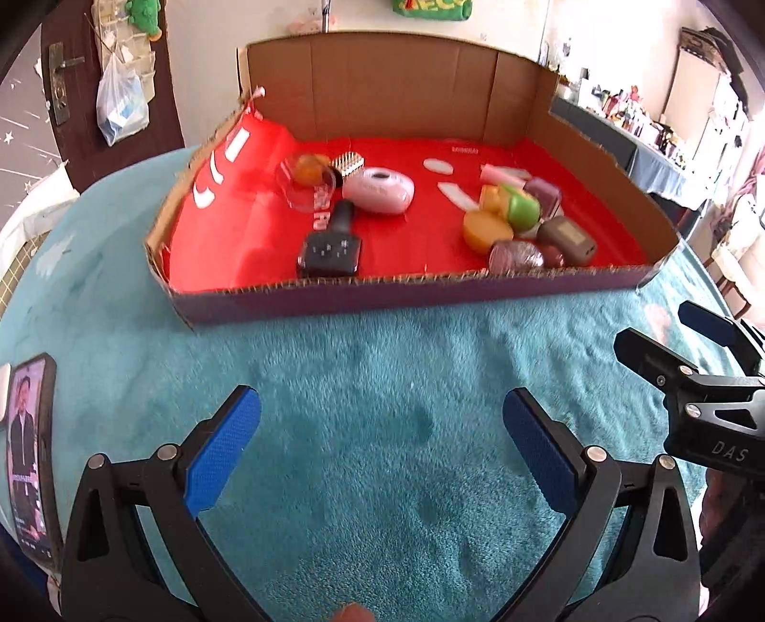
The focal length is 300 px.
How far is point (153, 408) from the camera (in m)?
0.117
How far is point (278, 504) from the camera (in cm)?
10.0
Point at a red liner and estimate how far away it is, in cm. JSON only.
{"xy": [229, 238], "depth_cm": 16.6}
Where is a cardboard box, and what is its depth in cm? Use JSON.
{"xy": [396, 100], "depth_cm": 28.1}
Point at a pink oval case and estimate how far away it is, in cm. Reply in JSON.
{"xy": [378, 191], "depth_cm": 19.6}
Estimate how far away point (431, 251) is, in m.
0.193
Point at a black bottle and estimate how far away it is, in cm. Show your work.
Position in the image: (330, 245)
Endpoints: (305, 239), (360, 239)
Apparent size = 360 - 305 = 55 px
True size ≈ 3.2 cm
Distance from the camera = focal length × true size / apparent size = 300 × 3.2 / 55 = 17.5 cm
